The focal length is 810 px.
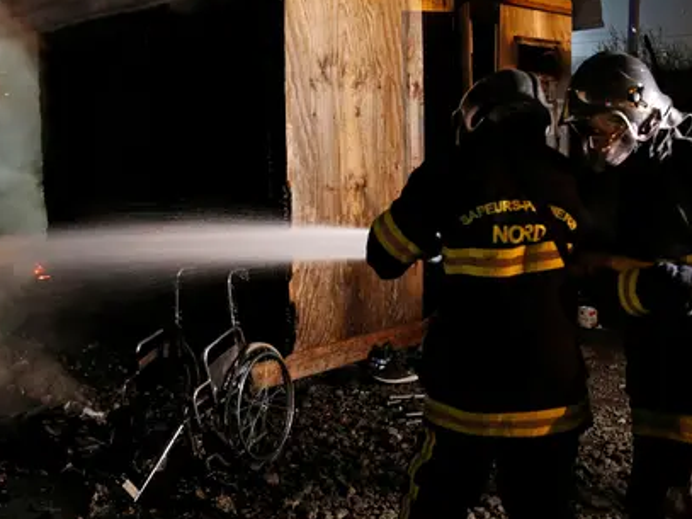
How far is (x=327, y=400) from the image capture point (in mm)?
7257

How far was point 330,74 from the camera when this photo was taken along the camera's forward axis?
7.69m

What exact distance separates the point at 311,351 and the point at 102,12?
450 cm

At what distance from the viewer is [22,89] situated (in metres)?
14.8

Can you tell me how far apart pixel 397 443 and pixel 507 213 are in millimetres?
3498

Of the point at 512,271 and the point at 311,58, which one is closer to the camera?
the point at 512,271

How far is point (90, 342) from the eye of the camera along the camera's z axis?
919cm

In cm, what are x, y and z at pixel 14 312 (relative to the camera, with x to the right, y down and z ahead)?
(-425, 68, 1013)

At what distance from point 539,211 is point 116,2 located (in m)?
6.81

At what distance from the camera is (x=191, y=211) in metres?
8.52

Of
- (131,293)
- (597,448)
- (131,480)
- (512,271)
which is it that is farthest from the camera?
(131,293)

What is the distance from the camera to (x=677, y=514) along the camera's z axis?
3556 mm

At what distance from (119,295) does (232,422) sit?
14.3ft

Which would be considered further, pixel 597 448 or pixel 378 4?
pixel 378 4

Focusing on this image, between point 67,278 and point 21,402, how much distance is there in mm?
3213

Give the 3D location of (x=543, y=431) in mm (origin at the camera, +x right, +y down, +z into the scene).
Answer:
(753, 658, 3162)

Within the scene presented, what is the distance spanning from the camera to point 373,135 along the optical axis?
8.21 meters

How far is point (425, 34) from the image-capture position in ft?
33.4

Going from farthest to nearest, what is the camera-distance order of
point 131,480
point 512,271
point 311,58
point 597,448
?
point 311,58
point 597,448
point 131,480
point 512,271

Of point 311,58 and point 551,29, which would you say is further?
point 551,29

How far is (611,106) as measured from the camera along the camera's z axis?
3445 millimetres

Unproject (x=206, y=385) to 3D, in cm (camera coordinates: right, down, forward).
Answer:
(-95, 85, 543)

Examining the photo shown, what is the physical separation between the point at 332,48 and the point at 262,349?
3221mm
